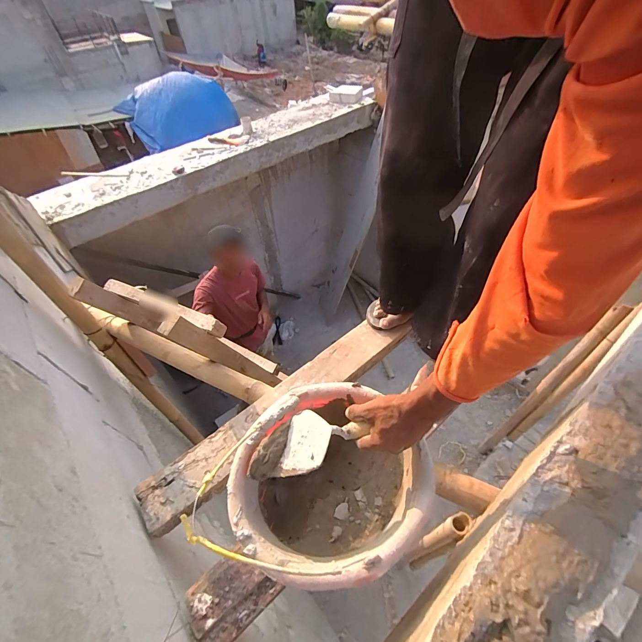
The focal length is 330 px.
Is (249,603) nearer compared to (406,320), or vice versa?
(249,603)

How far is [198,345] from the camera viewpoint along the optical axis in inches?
31.95

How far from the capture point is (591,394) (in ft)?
1.626

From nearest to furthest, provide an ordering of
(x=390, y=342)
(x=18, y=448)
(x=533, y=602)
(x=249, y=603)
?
(x=533, y=602)
(x=18, y=448)
(x=249, y=603)
(x=390, y=342)

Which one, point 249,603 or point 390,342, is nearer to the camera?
point 249,603

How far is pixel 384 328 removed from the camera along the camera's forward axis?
86.8 centimetres

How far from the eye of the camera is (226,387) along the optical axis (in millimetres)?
872

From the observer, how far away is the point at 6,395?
483 mm

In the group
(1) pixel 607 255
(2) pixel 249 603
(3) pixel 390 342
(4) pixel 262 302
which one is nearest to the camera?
(1) pixel 607 255

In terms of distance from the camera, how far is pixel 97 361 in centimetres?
108.6

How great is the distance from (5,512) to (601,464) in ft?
2.267

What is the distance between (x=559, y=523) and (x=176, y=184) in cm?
231.7

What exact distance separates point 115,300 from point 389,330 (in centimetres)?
78.9

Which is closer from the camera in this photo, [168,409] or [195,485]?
[195,485]

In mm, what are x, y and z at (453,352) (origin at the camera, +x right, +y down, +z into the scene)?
(154, 37, 383)

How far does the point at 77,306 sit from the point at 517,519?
1.117 metres

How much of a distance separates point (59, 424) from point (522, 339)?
2.376ft

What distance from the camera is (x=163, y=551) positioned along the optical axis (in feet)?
2.507

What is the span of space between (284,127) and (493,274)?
268.3 cm

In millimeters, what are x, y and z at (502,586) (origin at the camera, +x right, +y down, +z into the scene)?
(193, 282, 348)

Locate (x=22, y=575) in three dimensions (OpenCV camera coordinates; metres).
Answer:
(-0.293, 0.249, 0.322)

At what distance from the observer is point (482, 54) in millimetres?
415

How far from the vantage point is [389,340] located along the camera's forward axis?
85.7 cm
